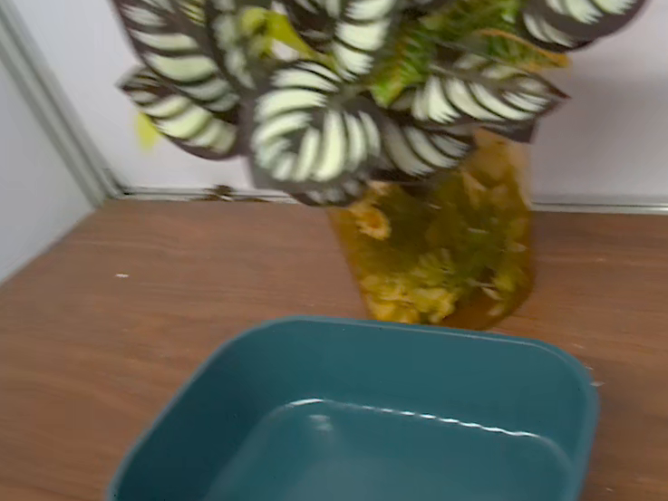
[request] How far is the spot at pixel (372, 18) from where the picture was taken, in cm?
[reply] 26
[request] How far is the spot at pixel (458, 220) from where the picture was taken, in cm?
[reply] 41
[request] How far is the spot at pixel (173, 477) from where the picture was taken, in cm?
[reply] 38
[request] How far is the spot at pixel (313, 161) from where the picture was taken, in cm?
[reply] 27
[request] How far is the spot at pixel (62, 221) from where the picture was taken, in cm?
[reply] 87
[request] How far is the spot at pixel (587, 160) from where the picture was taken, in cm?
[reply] 52
